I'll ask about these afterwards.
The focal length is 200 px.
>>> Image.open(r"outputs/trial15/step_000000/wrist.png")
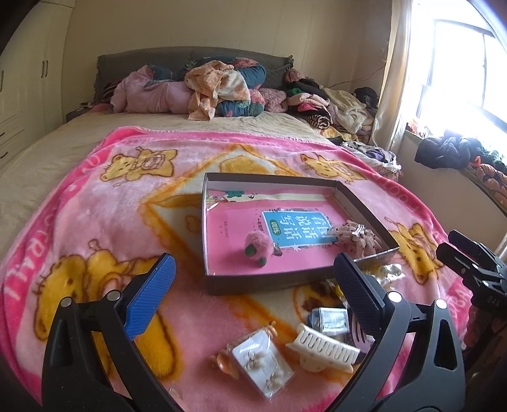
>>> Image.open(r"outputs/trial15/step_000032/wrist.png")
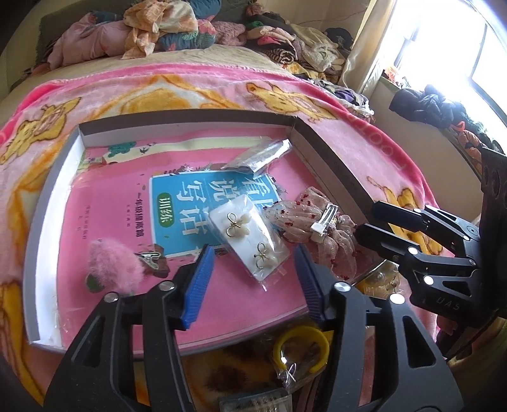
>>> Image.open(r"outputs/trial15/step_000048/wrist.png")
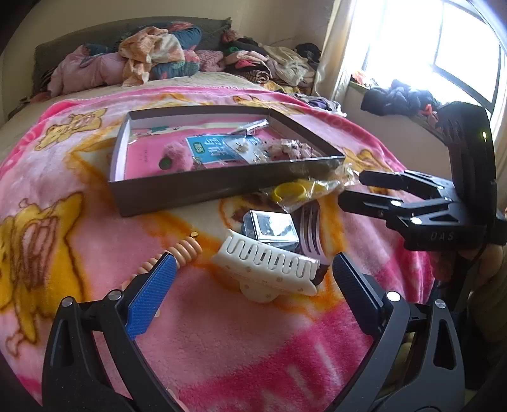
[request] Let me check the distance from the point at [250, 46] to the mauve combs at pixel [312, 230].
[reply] 190.4cm
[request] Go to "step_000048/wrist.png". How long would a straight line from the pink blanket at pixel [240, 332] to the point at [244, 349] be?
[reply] 1.3cm
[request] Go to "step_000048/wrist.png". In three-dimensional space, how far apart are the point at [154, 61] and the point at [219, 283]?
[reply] 123.2cm
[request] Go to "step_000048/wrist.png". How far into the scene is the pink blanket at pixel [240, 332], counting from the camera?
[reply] 11.1cm
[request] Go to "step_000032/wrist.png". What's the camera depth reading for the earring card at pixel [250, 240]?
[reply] 14.2cm
